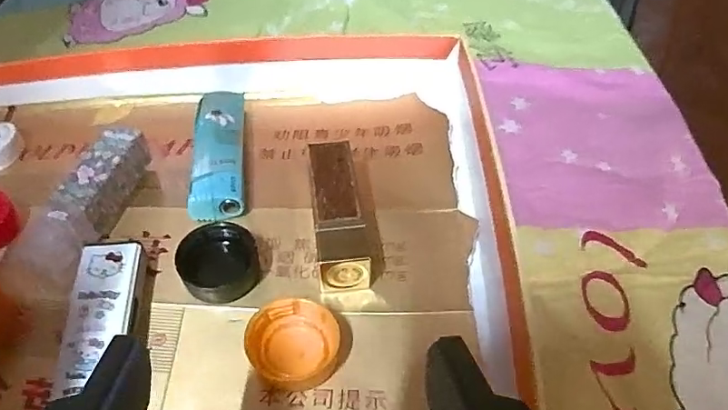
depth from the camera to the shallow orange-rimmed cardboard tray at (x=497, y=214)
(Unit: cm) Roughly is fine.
About 18 centimetres.
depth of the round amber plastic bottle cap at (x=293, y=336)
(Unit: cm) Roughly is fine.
About 18 centimetres.
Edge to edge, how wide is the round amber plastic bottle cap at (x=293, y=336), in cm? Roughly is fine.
It's about 3 centimetres across.
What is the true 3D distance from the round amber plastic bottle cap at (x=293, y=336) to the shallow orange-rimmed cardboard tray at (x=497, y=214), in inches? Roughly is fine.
Around 3 inches.
